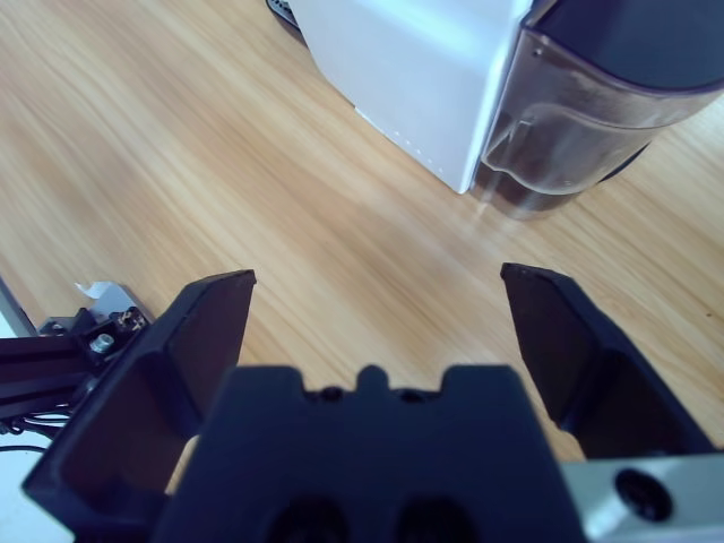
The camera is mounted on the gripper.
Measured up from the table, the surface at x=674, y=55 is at 169 millimetres.
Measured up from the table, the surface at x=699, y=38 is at 169 millimetres.
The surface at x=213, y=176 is 0 millimetres above the table.
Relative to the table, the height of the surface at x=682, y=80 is 169 millimetres.
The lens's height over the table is 284 millimetres.
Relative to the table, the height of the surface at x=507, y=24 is 166 millimetres.
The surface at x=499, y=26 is 163 millimetres above the table.
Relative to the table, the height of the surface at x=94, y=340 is 40 millimetres.
